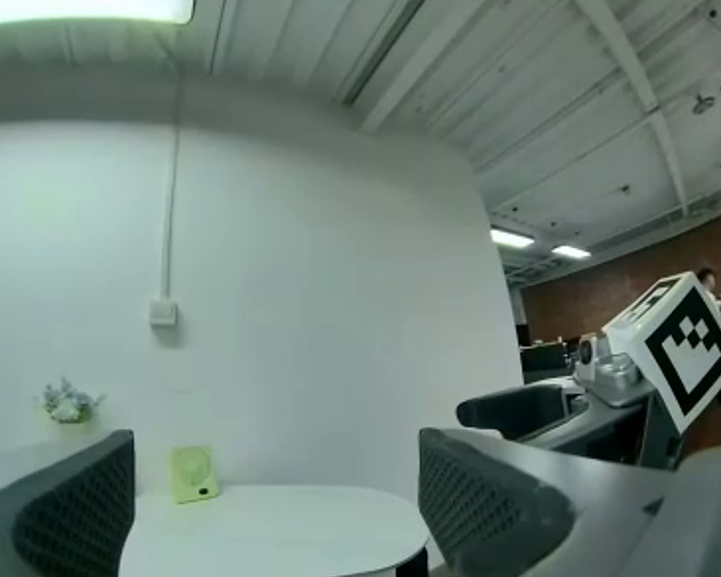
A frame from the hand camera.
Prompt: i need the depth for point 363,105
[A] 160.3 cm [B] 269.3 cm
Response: [A]

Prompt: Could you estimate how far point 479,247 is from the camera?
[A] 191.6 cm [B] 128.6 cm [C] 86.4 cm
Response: [A]

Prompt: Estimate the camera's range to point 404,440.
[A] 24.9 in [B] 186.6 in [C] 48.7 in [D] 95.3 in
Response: [C]

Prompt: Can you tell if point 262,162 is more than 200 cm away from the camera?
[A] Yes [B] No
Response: [B]

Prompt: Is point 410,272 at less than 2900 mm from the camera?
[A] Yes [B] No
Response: [A]

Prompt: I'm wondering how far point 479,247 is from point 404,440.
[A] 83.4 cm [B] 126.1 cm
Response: [B]

